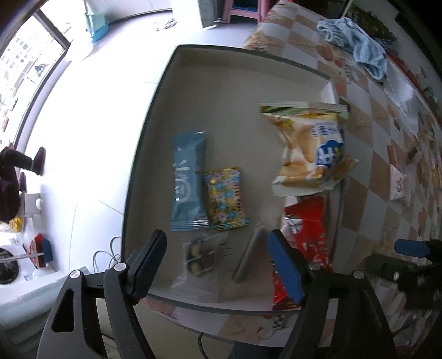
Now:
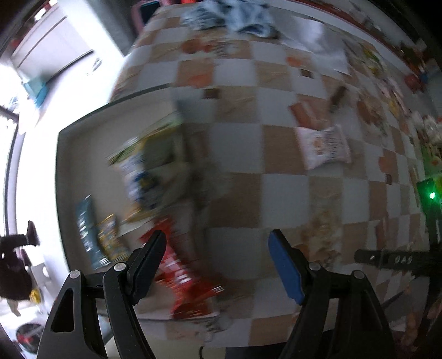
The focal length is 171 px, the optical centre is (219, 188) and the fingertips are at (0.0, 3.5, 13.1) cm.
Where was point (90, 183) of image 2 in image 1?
[208, 120]
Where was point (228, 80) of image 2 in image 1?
[355, 101]
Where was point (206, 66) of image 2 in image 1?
[339, 79]
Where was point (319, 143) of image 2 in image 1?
[400, 183]
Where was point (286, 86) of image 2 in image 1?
[387, 129]
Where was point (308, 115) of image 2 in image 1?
[395, 158]
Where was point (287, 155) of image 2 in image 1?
[382, 182]
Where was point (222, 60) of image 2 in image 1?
[350, 81]
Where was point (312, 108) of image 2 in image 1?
[396, 155]
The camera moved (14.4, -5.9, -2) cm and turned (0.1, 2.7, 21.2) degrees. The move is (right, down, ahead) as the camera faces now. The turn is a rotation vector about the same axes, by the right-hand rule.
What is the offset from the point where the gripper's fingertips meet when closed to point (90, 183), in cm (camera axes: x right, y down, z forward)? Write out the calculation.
Match in image 1: (208, 120)
Lens distortion: too large to triangulate
Depth ≈ 20.4 cm
Right of the camera ≈ -19.5 cm
Down from the camera ≈ -0.7 cm
From the fingertips = (right, down, depth) − fingertips = (-19.5, -0.7, 20.4) − (0.0, 3.5, 13.1) = (-19.5, -4.2, 7.3) cm
Between the fingers? no
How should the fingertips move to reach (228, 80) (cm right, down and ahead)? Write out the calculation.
Match in image 1: (355, 101)
Lens distortion: too large to triangulate
Depth ≈ 22.5 cm
Right of the camera ≈ 1.4 cm
Down from the camera ≈ -16.6 cm
From the fingertips = (right, down, depth) − fingertips = (1.4, -16.6, 22.5) − (0.0, 3.5, 13.1) = (1.4, -20.1, 9.4) cm
Between the fingers? no
